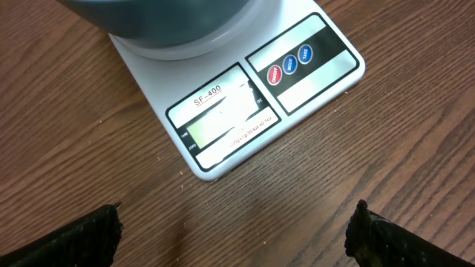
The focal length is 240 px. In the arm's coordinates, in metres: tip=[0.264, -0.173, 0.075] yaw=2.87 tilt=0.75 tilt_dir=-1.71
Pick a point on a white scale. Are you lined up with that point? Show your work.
White scale: at (234, 84)
Going straight down, the gripper lands at: (251, 213)
Error right in the picture: about -0.010 m
Error up in the picture: about 0.093 m
Picture right, in the arm's axes = (cos(yaw), sin(yaw)) = (cos(2.87), sin(2.87)) = (-0.963, 0.268)
Picture up, in the arm's axes = (-sin(yaw), cos(yaw)) = (-0.268, -0.963)
Move = error right * picture right + error up * picture up = -0.010 * (-0.963, 0.268) + 0.093 * (-0.268, -0.963) = (-0.015, -0.092) m
New position = tip + move = (0.264, -0.173) + (-0.015, -0.092) = (0.249, -0.265) m
Distance to move = sqrt((-0.015)^2 + (-0.092)^2) = 0.093 m
Lined up (within 0.02 m)? 0.093 >= 0.02, so no
